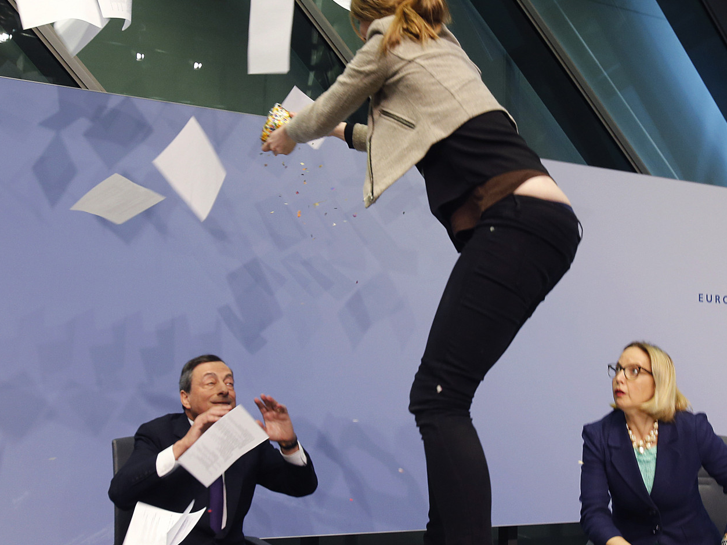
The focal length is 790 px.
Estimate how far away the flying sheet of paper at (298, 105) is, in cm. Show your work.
Opposite edges: (289, 92), (323, 141)
True size ≈ 15.8 cm
Apparent size = √((323 - 289)² + (141 - 92)²) = 60 px
Depth = focal length · true size / apparent size = 790 · 15.8 / 60 = 208.0 cm
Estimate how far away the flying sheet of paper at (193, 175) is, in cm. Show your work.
Opposite edges: (192, 116), (201, 221)
True size ≈ 36.9 cm
Apparent size = √((201 - 192)² + (221 - 116)²) = 105 px
Depth = focal length · true size / apparent size = 790 · 36.9 / 105 = 277.6 cm
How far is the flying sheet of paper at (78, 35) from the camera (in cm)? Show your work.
Opposite edges: (71, 55), (102, 26)
True size ≈ 16.5 cm
Apparent size = √((102 - 71)² + (55 - 26)²) = 42 px
Depth = focal length · true size / apparent size = 790 · 16.5 / 42 = 310.4 cm
